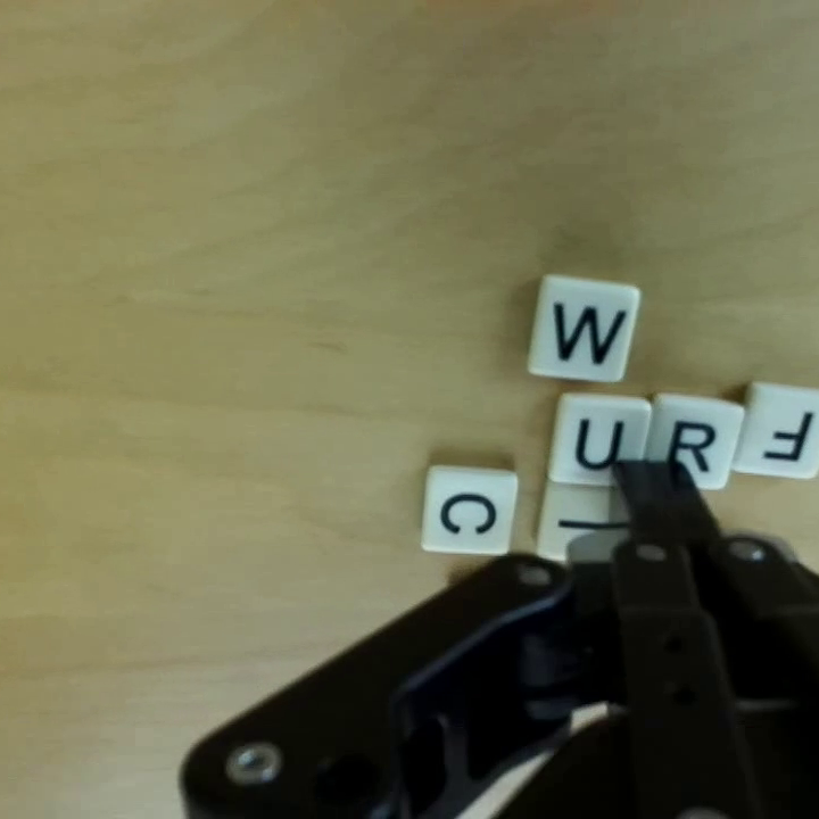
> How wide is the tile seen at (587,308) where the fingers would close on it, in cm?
1.9
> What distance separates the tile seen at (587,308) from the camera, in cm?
15.3
